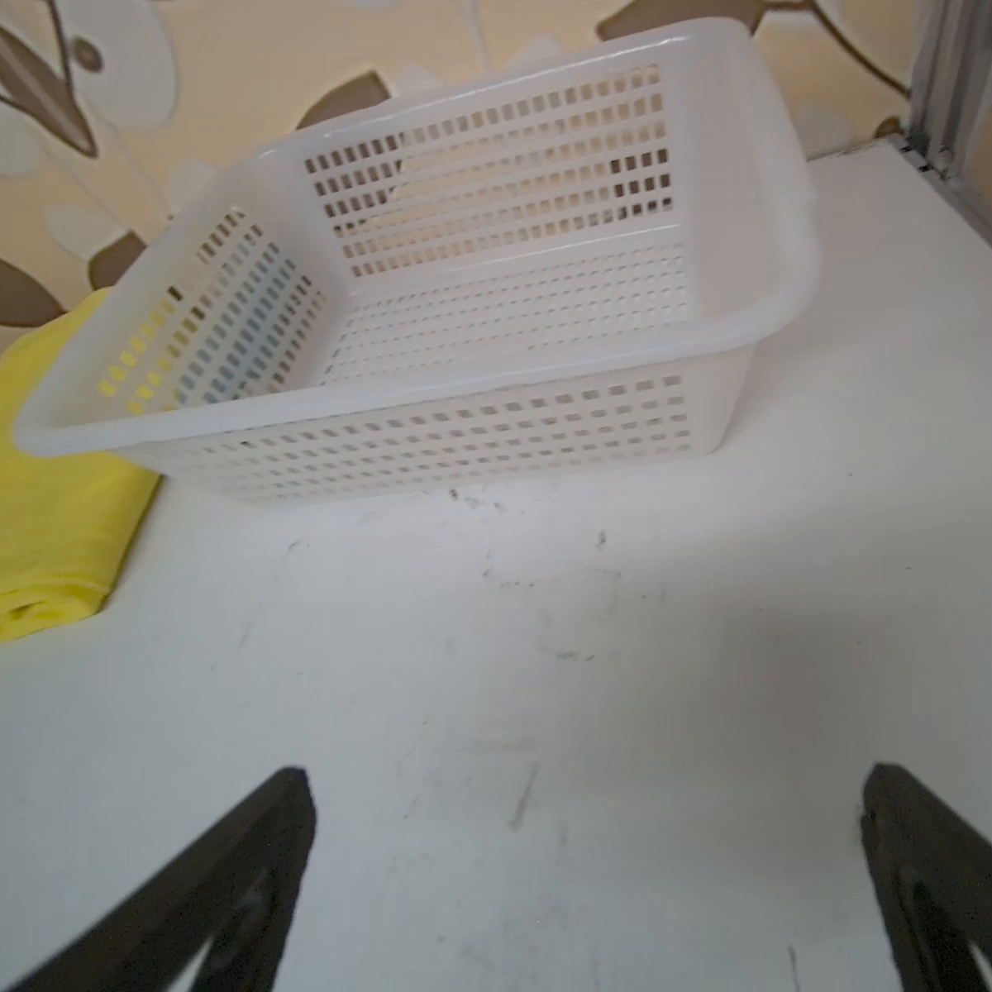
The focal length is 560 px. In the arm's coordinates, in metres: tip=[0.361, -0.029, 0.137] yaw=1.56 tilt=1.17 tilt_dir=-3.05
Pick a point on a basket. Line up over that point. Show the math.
Basket: at (374, 404)
Going straight down, the gripper lands at: (666, 894)
Gap right in the picture ≈ -0.089 m
Gap up in the picture ≈ 0.140 m
Picture right, in the arm's axes = (cos(yaw), sin(yaw)) = (cos(1.56), sin(1.56)) = (0.011, 1.000)
Picture up, in the arm's axes = (-sin(yaw), cos(yaw)) = (-1.000, 0.011)
Move = gap right · picture right + gap up · picture up = -0.089 · (0.011, 1.000) + 0.140 · (-1.000, 0.011) = (-0.141, -0.087) m
Goal = tip + move = (0.361, -0.029) + (-0.141, -0.087) = (0.220, -0.116) m
Length of the move = √((-0.141)² + (-0.087)²) = 0.166 m
Lined up to begin with (within 0.02 m)? 0.166 ≥ 0.02, so no
